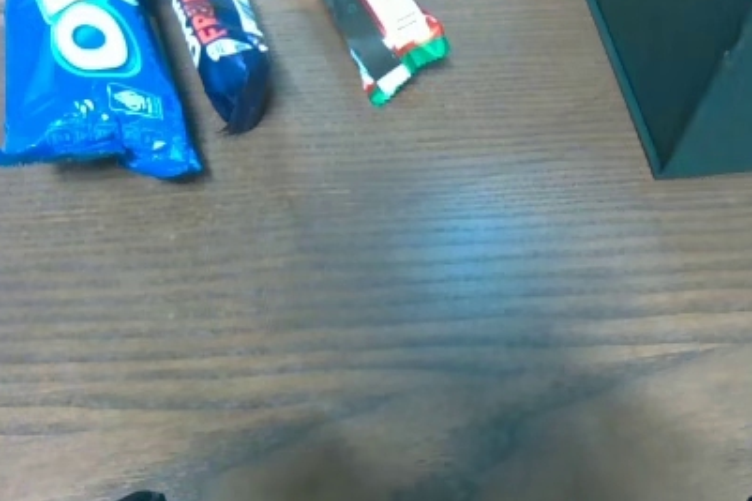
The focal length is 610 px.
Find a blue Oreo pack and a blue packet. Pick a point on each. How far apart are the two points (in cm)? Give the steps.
Blue Oreo pack: at (92, 96), depth ≈ 19.5 cm
Blue packet: at (209, 0), depth ≈ 21.9 cm
Gap across the image ≈ 5.2 cm
Depth gap = 21.9 − 19.5 = 2.4 cm
Total distance = √(gap across the image² + depth gap²) = √(5.2² + 2.4²) = 5.7 cm
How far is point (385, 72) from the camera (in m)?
0.23
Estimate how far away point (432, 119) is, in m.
0.24
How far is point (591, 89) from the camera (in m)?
0.25
